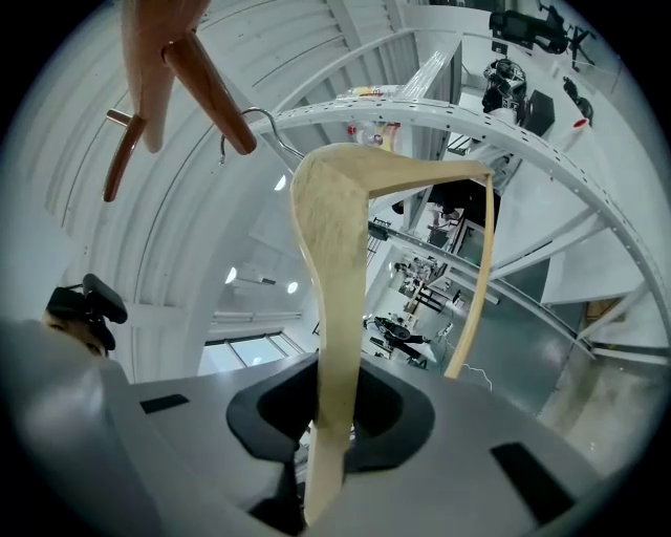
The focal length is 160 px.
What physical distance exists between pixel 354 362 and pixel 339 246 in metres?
0.067

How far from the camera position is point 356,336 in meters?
0.084

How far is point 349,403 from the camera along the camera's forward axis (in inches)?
3.08

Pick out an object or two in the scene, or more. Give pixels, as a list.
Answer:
- rack peg (204,79)
- hanger (333,262)

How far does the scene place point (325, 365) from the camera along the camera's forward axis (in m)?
0.082

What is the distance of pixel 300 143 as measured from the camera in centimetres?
50.4

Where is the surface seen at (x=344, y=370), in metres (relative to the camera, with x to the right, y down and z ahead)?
(0.006, 0.056, 0.081)

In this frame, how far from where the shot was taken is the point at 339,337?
83 millimetres

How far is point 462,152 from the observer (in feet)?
7.040

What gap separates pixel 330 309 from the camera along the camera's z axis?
0.282 feet

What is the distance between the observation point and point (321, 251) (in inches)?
3.69

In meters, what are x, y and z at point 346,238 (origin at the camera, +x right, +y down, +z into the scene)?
(0.007, -0.020, 0.095)
